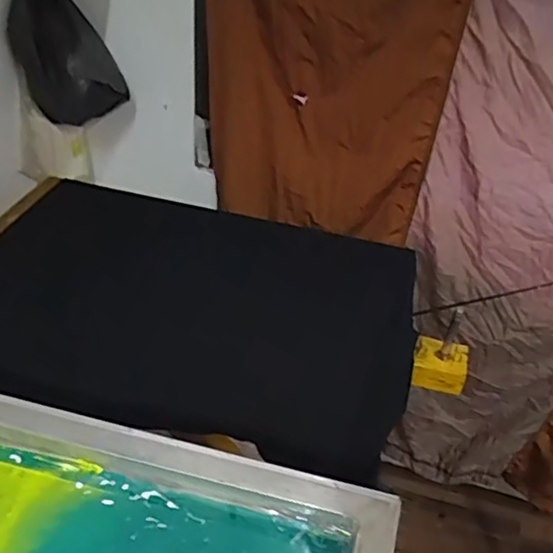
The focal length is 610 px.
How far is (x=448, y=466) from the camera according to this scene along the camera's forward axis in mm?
1368

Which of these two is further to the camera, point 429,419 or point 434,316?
point 429,419

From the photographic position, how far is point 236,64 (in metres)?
1.07

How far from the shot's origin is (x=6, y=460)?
59.7 centimetres

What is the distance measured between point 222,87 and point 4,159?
0.41 meters

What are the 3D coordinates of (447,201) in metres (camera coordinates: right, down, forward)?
(0.291, -0.124, 1.039)

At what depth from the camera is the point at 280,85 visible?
1.07 metres

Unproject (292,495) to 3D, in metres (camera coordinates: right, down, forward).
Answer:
(0.015, 0.207, 0.556)

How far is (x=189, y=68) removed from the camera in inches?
44.32

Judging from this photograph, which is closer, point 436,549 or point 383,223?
point 383,223

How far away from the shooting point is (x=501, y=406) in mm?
1235

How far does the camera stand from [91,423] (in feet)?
2.01

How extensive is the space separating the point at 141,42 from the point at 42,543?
86.9cm

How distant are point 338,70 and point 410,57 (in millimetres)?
123

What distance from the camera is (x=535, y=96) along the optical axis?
2.903 ft

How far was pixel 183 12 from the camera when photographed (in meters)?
1.07

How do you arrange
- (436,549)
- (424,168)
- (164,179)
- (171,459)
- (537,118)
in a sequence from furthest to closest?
(436,549)
(164,179)
(424,168)
(537,118)
(171,459)

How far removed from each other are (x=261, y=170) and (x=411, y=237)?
308 mm

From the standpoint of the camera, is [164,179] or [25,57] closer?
[25,57]

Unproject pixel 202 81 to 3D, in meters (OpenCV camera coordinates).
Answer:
(-0.129, -0.342, 1.137)

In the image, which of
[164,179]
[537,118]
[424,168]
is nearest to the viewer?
[537,118]

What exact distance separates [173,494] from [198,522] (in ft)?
0.13

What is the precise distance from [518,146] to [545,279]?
0.23 meters
